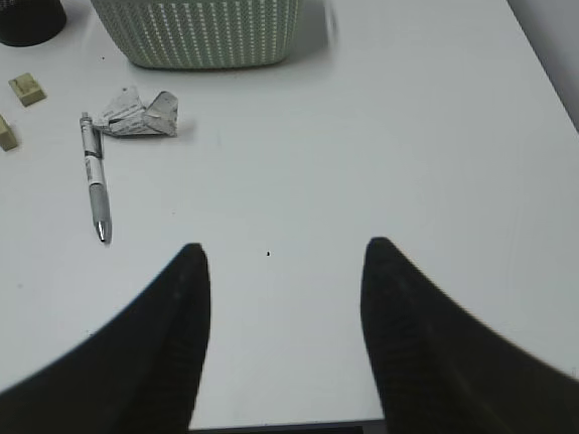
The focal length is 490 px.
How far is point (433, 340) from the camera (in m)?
0.08
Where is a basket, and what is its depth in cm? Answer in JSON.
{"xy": [200, 6], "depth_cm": 43.1}
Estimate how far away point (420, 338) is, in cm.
7.9
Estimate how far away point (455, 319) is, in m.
0.08
